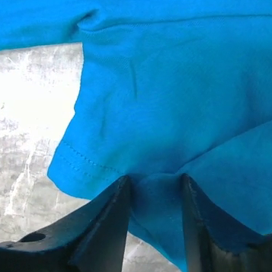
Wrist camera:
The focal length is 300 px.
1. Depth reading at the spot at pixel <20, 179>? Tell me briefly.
Looks like 157 mm.
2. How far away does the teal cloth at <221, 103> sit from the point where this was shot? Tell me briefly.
134 mm from the camera.
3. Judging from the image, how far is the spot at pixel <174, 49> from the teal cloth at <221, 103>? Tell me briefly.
Approximately 32 mm.
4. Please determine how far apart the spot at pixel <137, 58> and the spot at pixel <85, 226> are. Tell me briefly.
Roughly 76 mm.
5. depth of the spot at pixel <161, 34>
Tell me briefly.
128 mm.
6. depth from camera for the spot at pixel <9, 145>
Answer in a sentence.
The camera is 152 mm from the spot at pixel <9, 145>.
